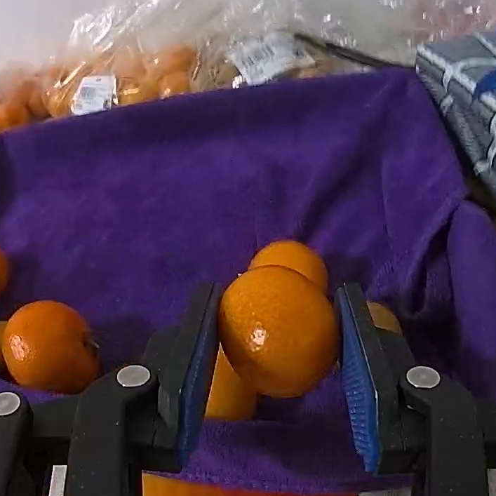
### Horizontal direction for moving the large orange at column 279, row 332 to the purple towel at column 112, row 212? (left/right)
left

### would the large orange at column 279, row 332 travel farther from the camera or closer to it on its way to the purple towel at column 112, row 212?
farther

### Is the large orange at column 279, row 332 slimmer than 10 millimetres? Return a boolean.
false

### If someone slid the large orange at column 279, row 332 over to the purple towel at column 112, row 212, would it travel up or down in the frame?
up

